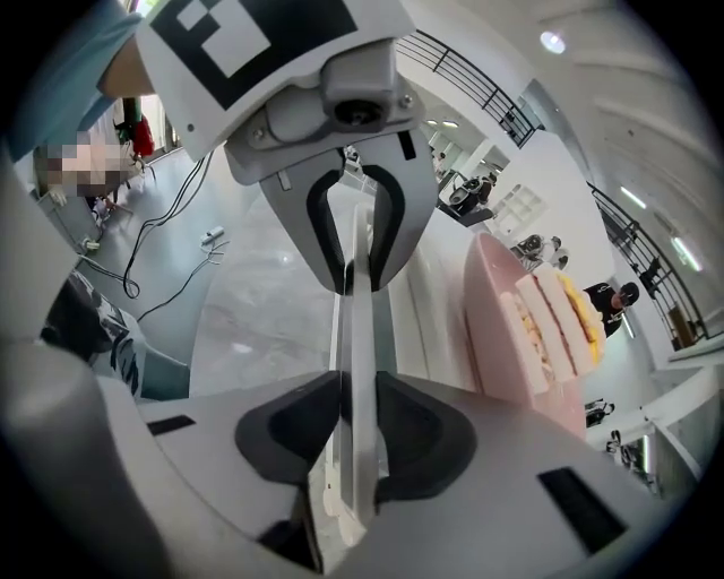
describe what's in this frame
A fisheye view of a grey gripper with black pads around a thin pale object, with a sandwich on a pink holder to the right and a bright white room with railings behind.
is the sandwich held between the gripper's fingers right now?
No, the sandwich is off to the right of the fingers.
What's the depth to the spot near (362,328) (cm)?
11.4 centimeters.
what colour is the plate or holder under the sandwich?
It's pink.
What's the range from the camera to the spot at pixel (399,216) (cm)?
10.4 centimeters.
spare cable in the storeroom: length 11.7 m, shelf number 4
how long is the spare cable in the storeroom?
The spare cable is 11.7 m long.
